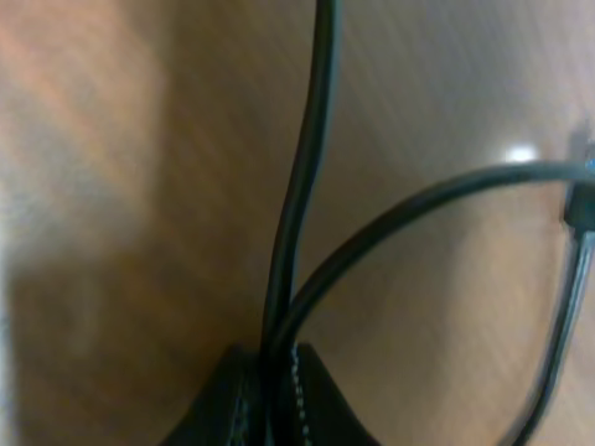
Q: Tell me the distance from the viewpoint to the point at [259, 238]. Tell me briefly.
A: The point at [259, 238] appears at a camera distance of 97 mm.
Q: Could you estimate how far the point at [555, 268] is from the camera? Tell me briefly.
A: Measured from the camera, the point at [555, 268] is 151 mm away.
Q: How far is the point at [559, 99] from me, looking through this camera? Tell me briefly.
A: The estimated depth of the point at [559, 99] from the camera is 140 mm.
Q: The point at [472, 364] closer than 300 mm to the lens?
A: Yes
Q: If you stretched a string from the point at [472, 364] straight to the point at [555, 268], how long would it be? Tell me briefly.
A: Measured point to point, the point at [472, 364] and the point at [555, 268] are 49 mm apart.
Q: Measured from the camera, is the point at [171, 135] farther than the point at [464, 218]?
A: No
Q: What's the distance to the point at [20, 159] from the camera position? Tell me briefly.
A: The distance from the camera to the point at [20, 159] is 73 mm.
